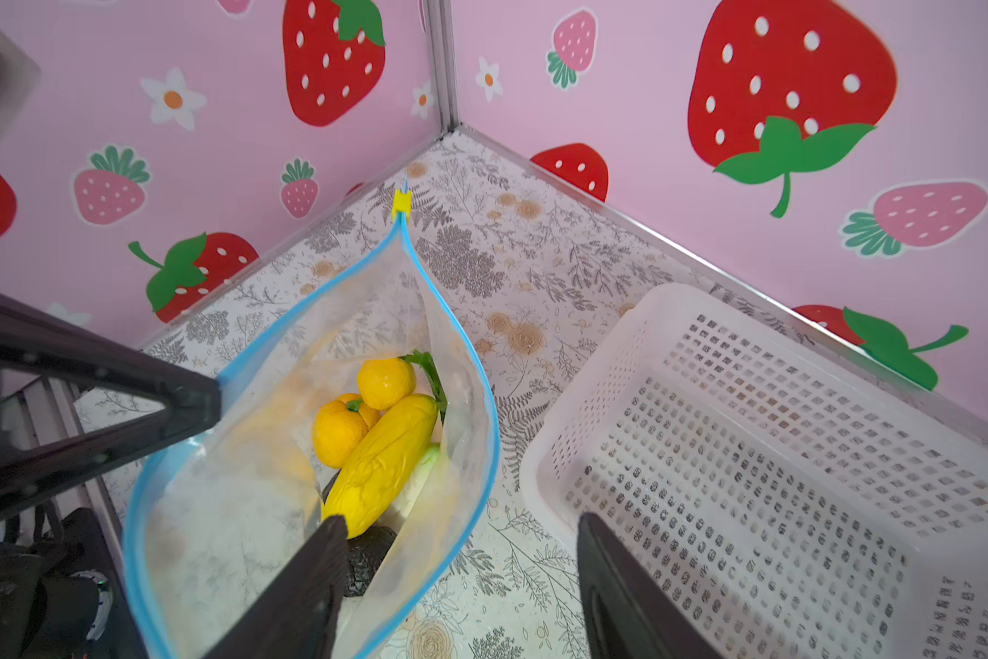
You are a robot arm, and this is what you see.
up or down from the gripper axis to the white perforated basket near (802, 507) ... down
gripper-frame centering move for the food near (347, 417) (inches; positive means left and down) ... 4, 5
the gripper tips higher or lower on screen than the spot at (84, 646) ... higher
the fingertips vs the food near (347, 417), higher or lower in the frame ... lower
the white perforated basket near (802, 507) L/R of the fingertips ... right
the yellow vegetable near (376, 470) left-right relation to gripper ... left
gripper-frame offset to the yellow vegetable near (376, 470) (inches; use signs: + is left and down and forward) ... 3, 6, 6
